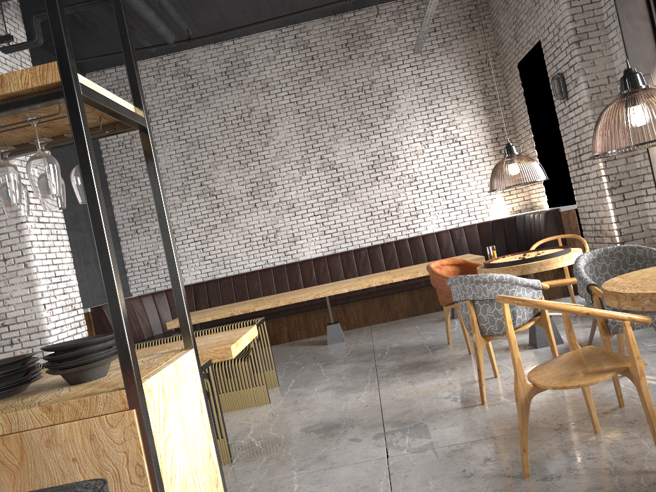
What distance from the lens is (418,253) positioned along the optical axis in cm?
882

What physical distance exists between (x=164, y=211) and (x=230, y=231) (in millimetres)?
7316

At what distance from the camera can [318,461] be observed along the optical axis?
11.7 feet

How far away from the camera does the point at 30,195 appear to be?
6200mm

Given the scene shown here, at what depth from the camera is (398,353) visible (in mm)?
6156

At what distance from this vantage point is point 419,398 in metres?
4.41

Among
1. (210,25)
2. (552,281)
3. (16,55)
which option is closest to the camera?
(552,281)

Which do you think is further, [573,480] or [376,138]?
[376,138]

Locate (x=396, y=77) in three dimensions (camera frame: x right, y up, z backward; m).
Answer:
(1.12, 2.59, -9.36)

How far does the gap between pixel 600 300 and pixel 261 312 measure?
592 cm

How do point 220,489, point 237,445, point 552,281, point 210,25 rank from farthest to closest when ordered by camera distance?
point 210,25 > point 552,281 > point 237,445 > point 220,489

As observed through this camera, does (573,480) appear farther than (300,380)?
No

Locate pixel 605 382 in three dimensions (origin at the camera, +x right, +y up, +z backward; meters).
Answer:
(1.91, -1.01, -3.90)

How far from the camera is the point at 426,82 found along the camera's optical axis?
933 centimetres

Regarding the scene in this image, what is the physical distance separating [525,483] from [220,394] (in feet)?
10.4

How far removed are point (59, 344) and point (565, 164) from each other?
26.1 feet

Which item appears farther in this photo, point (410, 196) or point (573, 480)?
point (410, 196)

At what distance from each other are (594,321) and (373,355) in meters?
2.46

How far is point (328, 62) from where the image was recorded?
9422 mm

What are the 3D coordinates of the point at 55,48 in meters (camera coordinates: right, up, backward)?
(-0.81, 0.55, -1.68)

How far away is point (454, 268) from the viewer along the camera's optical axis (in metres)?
6.05

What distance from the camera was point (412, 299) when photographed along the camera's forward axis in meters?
8.36

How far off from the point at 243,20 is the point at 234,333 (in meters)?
5.87
